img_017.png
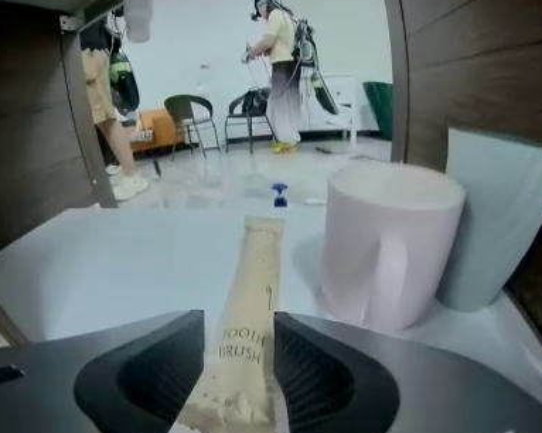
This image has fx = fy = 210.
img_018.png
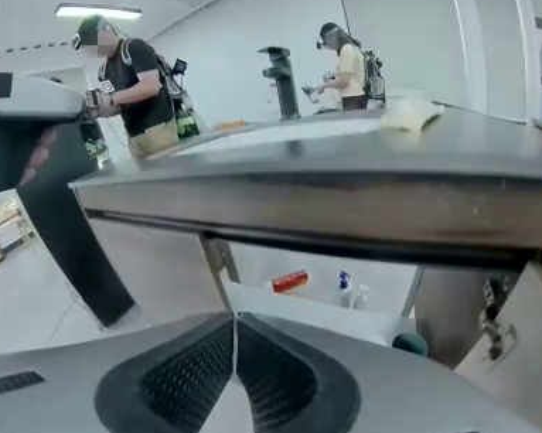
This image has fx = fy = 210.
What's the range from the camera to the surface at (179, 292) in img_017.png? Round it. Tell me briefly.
Close to 0.2 meters.
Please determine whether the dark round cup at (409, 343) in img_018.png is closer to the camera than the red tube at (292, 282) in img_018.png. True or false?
True.
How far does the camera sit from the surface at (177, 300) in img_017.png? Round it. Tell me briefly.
Close to 0.2 meters.
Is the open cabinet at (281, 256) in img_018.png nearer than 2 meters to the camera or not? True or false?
True.
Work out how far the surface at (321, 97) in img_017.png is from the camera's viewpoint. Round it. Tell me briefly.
1.7 meters from the camera.
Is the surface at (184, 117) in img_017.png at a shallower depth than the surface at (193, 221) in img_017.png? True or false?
False.
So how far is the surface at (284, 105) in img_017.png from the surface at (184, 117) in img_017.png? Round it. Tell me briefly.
Best guess: 1.0 meters.
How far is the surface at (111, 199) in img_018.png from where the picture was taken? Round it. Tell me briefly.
0.3 meters or so.
